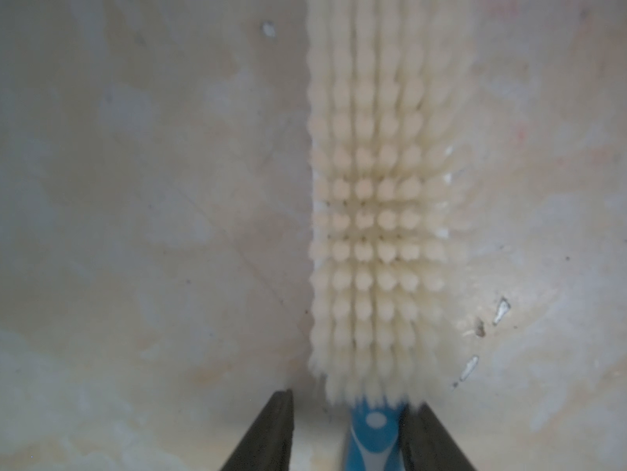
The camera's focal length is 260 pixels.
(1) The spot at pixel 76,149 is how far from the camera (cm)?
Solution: 8.4
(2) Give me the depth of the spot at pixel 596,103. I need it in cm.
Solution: 6.1
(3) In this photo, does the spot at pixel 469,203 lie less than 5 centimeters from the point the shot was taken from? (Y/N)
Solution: N
